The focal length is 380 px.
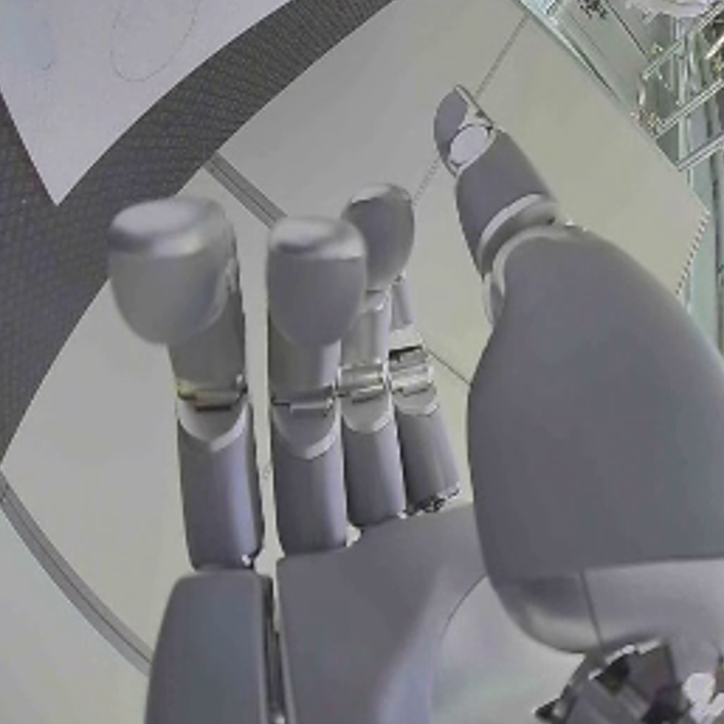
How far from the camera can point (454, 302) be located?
1015 mm

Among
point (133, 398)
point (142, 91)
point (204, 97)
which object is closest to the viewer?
point (142, 91)

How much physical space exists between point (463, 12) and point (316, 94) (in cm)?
49.3

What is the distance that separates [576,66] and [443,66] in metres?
0.43

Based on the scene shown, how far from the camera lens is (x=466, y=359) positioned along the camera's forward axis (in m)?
1.02

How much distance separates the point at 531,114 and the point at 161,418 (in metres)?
1.23

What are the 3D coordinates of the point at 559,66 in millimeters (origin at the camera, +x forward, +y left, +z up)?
(907, -578, 733)

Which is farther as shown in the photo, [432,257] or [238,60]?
[432,257]

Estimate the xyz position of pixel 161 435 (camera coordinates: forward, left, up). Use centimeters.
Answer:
(91.3, 50.0, -15.4)

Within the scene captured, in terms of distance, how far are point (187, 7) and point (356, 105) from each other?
0.94 m

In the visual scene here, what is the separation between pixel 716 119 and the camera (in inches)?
67.56

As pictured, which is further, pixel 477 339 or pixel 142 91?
pixel 477 339

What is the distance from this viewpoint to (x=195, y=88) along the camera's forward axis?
23.7cm

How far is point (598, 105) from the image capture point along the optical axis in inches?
35.61

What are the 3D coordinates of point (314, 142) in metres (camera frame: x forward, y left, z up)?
(1.028, 0.157, 0.492)

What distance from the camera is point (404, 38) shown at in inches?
37.69

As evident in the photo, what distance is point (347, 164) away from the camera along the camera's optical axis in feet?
3.36

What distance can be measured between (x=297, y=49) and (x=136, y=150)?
0.18 meters

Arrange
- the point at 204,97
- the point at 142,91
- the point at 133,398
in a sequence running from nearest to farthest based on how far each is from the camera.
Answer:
the point at 142,91, the point at 204,97, the point at 133,398

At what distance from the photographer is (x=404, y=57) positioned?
3.172ft

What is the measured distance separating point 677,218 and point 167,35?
139.3cm

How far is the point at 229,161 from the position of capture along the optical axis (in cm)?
103.8
